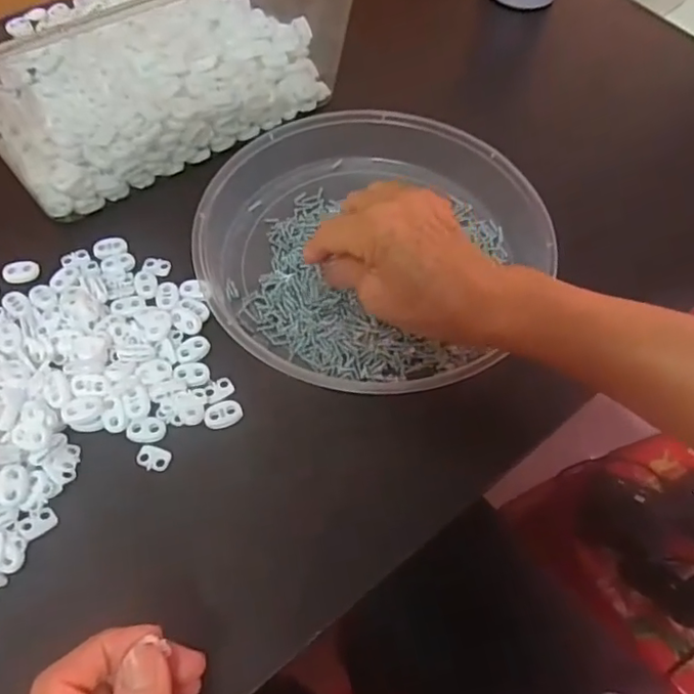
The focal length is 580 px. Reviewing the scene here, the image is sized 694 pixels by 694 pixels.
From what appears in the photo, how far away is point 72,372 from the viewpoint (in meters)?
0.35

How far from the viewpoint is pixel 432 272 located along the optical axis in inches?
11.61

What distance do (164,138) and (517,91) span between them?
431 millimetres

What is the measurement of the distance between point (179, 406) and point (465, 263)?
0.608ft

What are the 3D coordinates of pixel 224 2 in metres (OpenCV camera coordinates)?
(-0.105, -0.296, 0.503)

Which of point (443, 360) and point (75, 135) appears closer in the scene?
point (443, 360)

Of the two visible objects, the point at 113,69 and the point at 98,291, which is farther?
the point at 113,69

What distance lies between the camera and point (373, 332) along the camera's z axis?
14.98 inches

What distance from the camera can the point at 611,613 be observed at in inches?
24.01

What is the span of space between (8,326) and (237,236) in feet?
0.52

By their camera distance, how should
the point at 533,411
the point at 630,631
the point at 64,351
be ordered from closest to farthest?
the point at 64,351 → the point at 533,411 → the point at 630,631

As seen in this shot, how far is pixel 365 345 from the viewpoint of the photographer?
375 millimetres

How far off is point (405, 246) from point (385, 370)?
0.10 metres

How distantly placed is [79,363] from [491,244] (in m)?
0.29

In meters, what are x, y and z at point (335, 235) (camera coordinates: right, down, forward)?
(-0.006, -0.060, 0.316)

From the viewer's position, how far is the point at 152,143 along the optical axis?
0.42m

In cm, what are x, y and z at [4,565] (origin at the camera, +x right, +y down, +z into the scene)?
(-17.6, 11.2, 30.0)

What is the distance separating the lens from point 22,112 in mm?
465

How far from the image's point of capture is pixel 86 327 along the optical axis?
37.0cm

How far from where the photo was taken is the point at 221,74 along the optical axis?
446 mm

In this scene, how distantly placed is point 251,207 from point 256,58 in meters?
0.14

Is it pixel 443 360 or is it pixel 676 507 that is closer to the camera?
pixel 443 360

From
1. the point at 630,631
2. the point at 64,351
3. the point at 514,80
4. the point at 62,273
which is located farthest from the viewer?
the point at 514,80
